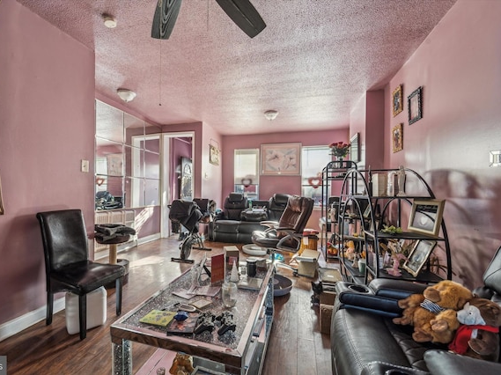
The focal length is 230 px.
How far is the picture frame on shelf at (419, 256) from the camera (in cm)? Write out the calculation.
Edge pixels: (434, 241), (412, 276)
Physical size ≈ 32.8 cm
Size in pixels = √((434 - 412)² + (276 - 241)²) = 41 px
Distance from the camera = focal length · physical size / size in pixels = 230 · 32.8 / 41 = 184.0 cm
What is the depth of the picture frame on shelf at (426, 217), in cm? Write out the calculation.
Edge pixels: (432, 199), (425, 234)
Physical size ≈ 28.0 cm
Size in pixels = √((432 - 425)² + (234 - 199)²) = 36 px
Distance from the camera = focal length · physical size / size in pixels = 230 · 28.0 / 36 = 178.9 cm
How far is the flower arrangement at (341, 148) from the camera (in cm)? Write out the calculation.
Edge pixels: (329, 146), (350, 146)
Physical size ≈ 33.2 cm
Size in pixels = 350 - 329 = 21 px
Distance from the camera = focal length · physical size / size in pixels = 230 · 33.2 / 21 = 363.6 cm
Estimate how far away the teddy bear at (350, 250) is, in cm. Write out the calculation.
Edge pixels: (348, 240), (350, 260)
Physical size ≈ 22.1 cm
Size in pixels = √((350 - 348)² + (260 - 240)²) = 20 px
Distance from the camera = focal length · physical size / size in pixels = 230 · 22.1 / 20 = 254.2 cm
